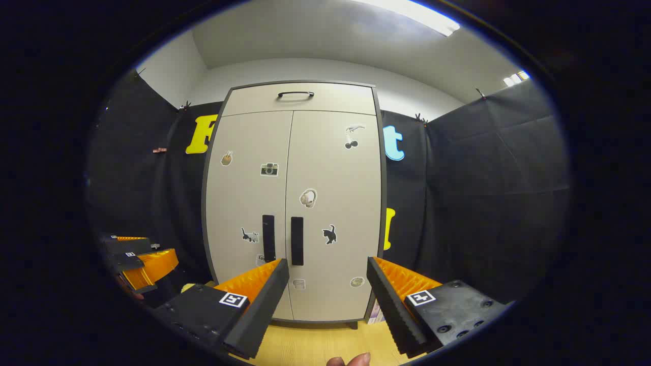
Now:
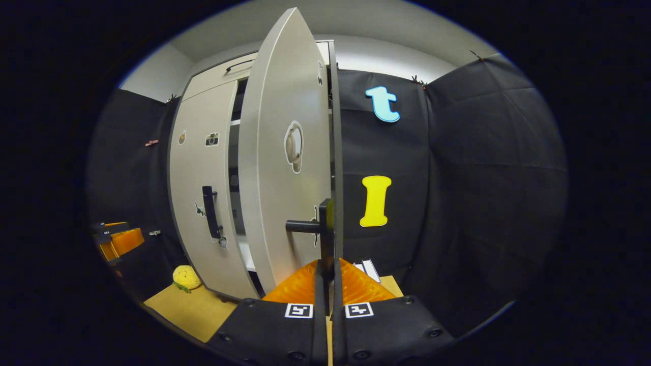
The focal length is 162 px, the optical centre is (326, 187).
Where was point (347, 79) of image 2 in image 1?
hidden
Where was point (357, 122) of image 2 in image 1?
hidden
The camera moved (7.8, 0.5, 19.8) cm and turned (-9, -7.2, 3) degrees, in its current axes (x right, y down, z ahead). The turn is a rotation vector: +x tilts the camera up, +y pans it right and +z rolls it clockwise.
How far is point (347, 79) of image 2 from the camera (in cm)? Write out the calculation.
Match in image 1: hidden, so can't triangulate
Depth by eye ≈ 25.4 cm
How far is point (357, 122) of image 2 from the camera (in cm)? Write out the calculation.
Match in image 1: hidden, so can't triangulate
Depth by eye ≈ 26.3 cm
